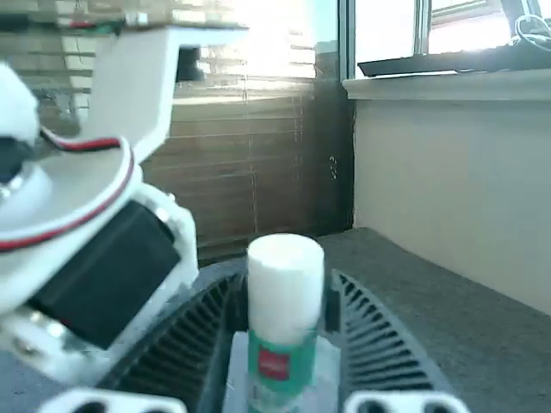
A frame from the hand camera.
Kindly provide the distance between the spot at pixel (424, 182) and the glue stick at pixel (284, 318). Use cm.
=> about 52.4 centimetres
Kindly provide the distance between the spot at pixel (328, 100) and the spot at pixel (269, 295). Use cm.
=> about 65.5 centimetres
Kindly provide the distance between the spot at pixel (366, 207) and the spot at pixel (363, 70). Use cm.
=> about 24.1 centimetres
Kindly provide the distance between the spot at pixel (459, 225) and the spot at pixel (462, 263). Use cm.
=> about 5.4 centimetres
